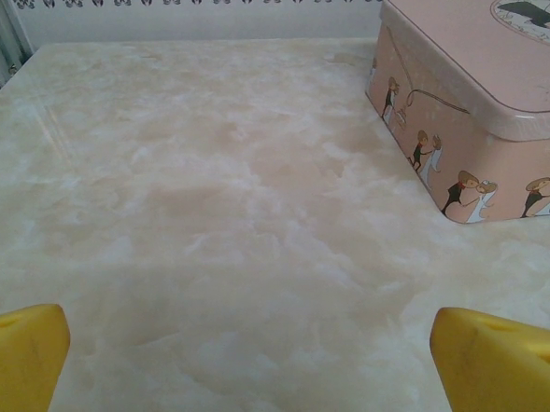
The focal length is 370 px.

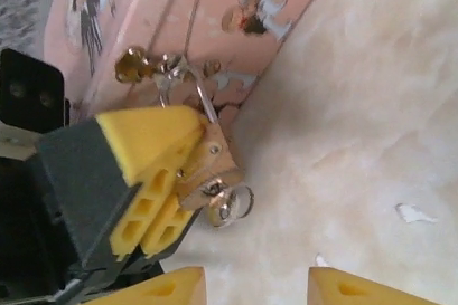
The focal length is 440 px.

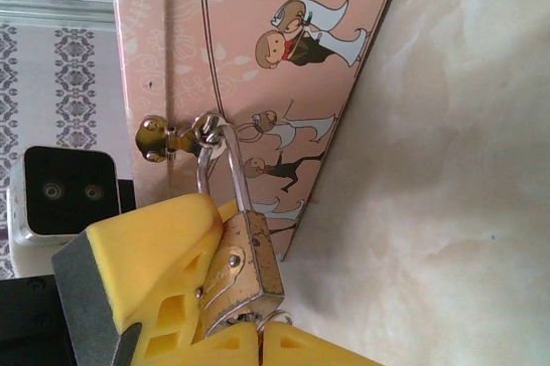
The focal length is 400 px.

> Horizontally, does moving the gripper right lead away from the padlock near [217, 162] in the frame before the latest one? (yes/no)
Yes
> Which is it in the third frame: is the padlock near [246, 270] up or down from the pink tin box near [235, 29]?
Down
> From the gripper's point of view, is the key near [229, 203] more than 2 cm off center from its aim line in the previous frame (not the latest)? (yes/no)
Yes
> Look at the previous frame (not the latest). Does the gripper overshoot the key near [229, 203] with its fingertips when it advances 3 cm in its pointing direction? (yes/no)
No
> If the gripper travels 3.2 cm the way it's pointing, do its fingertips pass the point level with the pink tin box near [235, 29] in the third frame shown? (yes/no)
No
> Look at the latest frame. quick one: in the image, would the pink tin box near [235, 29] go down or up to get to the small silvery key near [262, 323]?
Down
